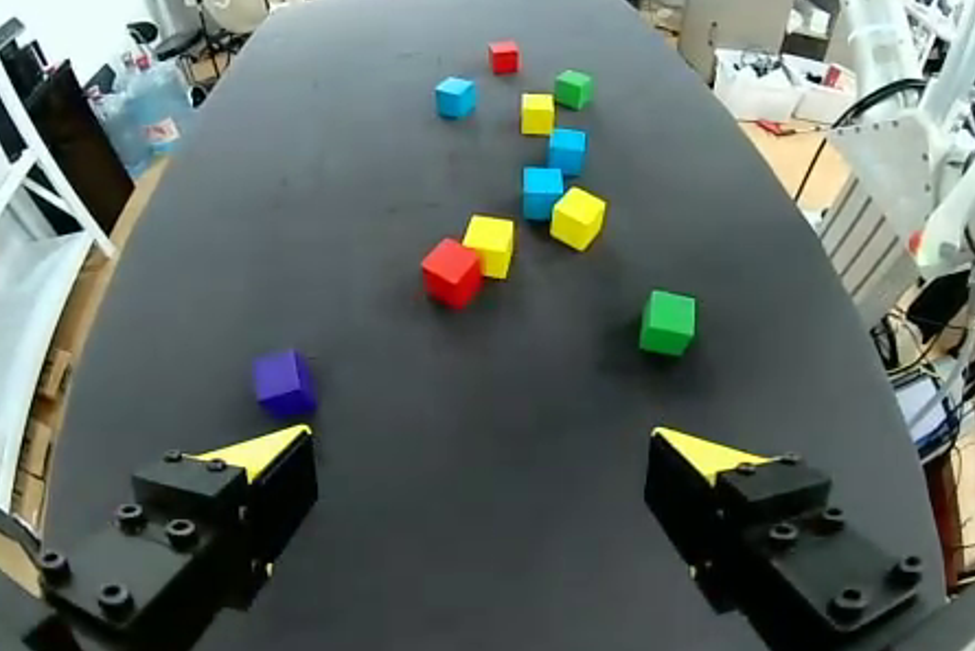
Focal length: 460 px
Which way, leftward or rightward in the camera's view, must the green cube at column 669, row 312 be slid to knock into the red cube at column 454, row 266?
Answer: leftward
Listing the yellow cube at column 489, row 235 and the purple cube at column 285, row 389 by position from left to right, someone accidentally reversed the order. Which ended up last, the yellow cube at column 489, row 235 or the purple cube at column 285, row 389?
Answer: the purple cube
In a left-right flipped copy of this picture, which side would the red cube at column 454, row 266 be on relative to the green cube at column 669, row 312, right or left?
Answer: right
